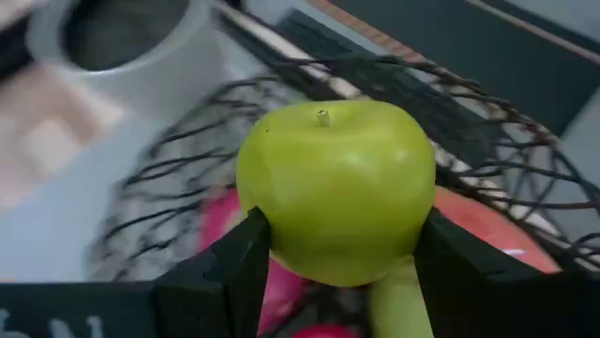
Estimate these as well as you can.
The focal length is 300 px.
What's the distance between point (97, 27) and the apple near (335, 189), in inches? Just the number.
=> 11.1
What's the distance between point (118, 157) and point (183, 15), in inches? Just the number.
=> 8.7
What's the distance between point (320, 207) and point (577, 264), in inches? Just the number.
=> 10.6
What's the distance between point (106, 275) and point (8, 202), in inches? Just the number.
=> 7.3
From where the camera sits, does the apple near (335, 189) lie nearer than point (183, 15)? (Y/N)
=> Y.
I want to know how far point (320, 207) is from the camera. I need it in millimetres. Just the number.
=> 85
